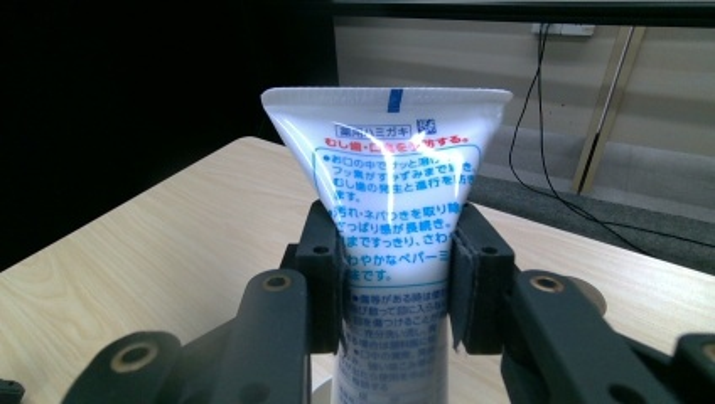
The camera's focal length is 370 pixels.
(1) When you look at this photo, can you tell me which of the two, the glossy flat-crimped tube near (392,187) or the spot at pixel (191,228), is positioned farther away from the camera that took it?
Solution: the spot at pixel (191,228)
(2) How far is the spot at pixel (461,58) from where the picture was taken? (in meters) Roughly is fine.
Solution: approx. 1.34 meters
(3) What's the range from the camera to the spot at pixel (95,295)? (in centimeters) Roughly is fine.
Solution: approx. 39 centimeters
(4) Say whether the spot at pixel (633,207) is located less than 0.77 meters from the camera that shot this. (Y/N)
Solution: N
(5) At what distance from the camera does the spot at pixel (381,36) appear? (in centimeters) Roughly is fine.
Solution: approx. 146 centimeters
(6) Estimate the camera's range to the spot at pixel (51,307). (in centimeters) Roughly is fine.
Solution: approx. 38 centimeters
